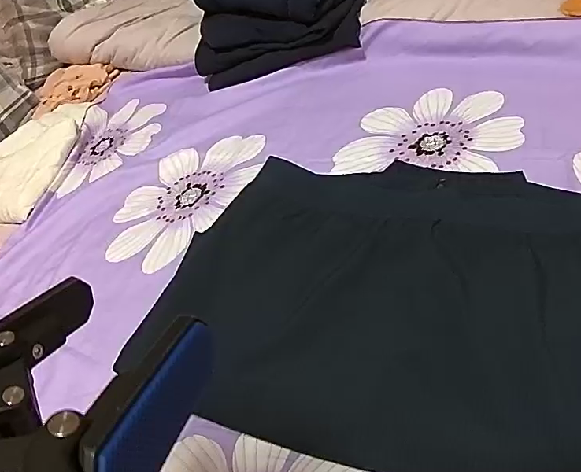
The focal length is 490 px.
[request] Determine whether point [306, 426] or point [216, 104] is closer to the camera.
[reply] Comparing point [306, 426] with point [216, 104], the nearer to the camera is point [306, 426].
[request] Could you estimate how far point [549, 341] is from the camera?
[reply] Relative to the camera, point [549, 341] sits at a depth of 36.4cm.
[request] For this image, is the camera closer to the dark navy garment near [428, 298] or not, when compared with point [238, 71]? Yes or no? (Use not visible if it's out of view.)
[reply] yes
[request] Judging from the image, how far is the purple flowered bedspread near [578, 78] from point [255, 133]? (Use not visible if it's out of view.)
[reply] The distance from the purple flowered bedspread near [578, 78] to point [255, 133] is 49.2cm.
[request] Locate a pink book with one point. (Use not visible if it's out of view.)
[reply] not visible
